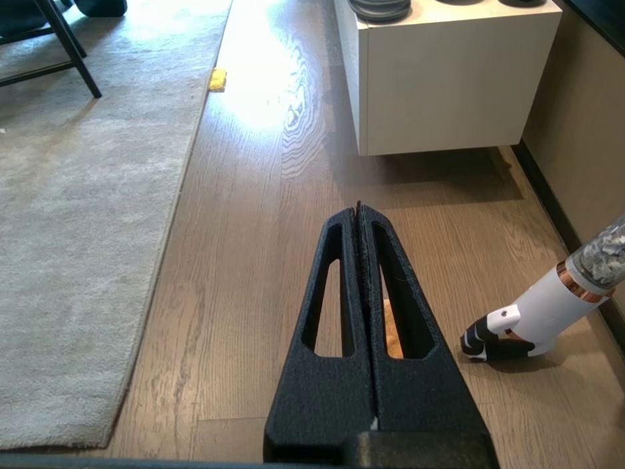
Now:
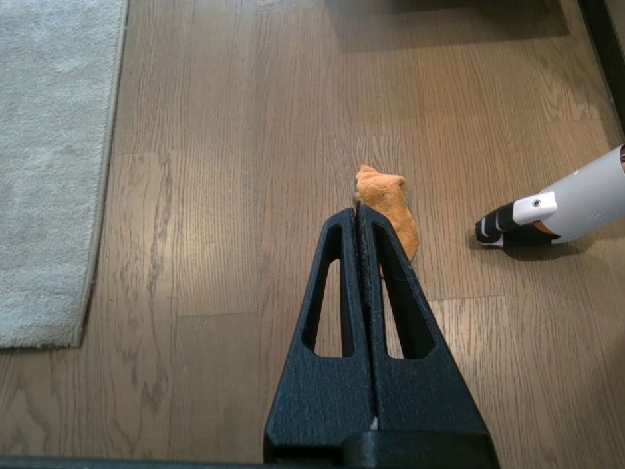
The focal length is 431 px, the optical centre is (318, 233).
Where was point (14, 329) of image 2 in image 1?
[50, 428]
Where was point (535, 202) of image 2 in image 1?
[503, 313]
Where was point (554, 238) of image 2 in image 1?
[529, 349]
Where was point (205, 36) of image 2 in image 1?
[240, 199]
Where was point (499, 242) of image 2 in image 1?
[483, 354]
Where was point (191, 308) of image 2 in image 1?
[212, 412]
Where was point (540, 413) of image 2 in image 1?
out of view
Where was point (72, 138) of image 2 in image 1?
[127, 271]
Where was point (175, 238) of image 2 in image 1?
[203, 352]
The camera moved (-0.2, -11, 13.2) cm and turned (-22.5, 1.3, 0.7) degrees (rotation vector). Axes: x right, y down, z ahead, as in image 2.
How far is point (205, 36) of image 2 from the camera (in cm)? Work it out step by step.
Same point in image 1: (240, 199)
Lens distortion: small
Corrected for the turn = (240, 199) rotated by (22.5, -1.3, -0.7) degrees = (218, 14)
Parallax in y = 14 - 36 = -22 px
Pixels from centre = 14 - 233 = -219 px
Depth = (focal length * move down - pixels from centre * move ahead) / parallax = (431 * (-11) - (-219) * 13.2) / (-22) = (-4741 - (-2890.8)) / (-22) = -1850.2 / (-22) = 84.1 cm
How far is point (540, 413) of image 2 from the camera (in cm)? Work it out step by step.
Same point in image 1: out of view, so can't triangulate
Depth ~ 59.6 cm
